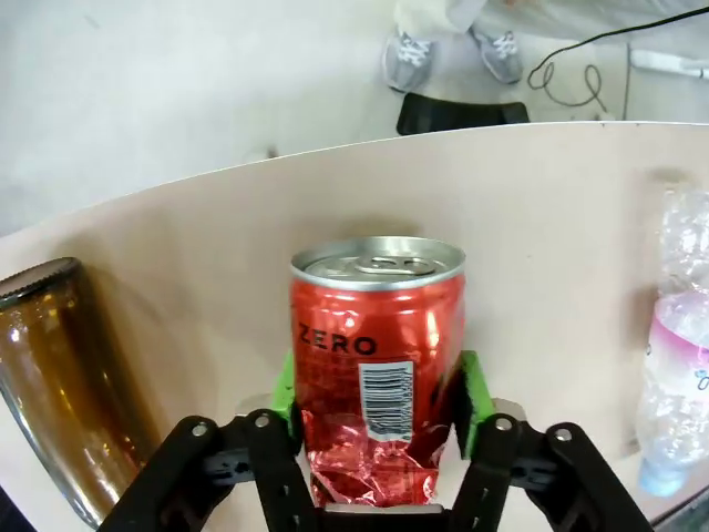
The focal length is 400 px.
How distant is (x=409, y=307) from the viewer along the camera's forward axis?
0.102 metres

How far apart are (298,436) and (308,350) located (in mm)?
31

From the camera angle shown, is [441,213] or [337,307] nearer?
[337,307]

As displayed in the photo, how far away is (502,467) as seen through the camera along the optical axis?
87 mm

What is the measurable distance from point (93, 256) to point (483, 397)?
15.0 cm

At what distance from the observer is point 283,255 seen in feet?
0.467

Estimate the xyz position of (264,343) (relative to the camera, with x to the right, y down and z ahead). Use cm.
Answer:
(-3.8, 2.2, 15.1)

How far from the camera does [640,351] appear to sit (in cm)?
18.0

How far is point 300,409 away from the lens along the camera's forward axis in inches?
4.66

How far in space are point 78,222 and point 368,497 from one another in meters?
0.147

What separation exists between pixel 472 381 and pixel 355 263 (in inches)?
2.08

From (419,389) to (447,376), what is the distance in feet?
0.040

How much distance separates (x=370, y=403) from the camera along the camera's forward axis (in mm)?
107

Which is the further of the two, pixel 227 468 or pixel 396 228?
pixel 396 228

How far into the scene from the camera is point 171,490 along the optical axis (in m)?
0.079

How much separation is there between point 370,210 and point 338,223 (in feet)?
0.041

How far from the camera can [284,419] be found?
0.113m

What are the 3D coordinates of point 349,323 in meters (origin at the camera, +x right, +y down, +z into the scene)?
(-0.003, 0.009, 0.102)

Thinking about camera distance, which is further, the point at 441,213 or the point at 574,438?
the point at 441,213

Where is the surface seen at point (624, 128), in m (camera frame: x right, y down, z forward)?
(0.117, -0.071, 0.142)

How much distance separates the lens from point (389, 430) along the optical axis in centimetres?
11.0
